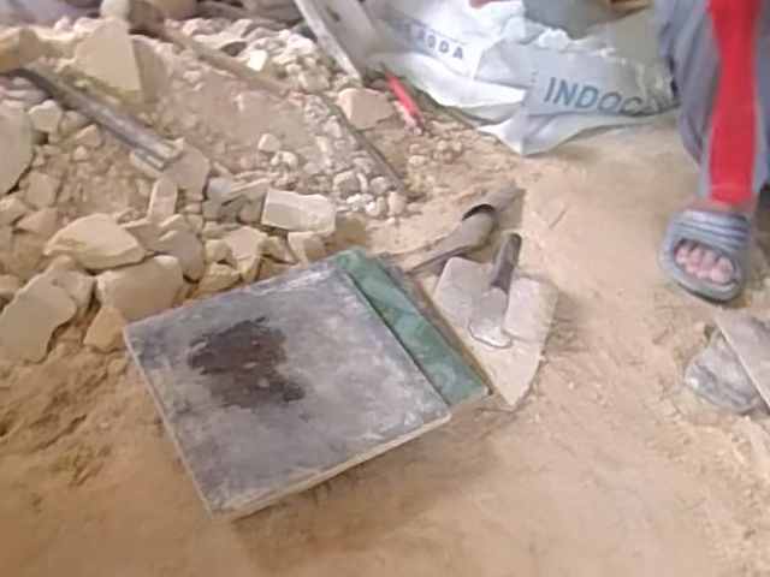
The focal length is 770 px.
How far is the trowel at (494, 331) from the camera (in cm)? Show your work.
Endpoints: (447, 260), (531, 382)
True span ≈ 17.4 cm
Apparent span = √((531 - 447)² + (382 - 260)²) = 148 px
Distance = focal length · true span / apparent span = 770 · 17.4 / 148 = 90.5 cm
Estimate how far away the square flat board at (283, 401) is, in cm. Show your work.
Endpoints: (165, 429), (428, 307)
True span ≈ 30.4 cm
Apparent span = √((428 - 165)² + (429 - 307)²) = 290 px
Distance = focal length · true span / apparent span = 770 · 30.4 / 290 = 80.7 cm
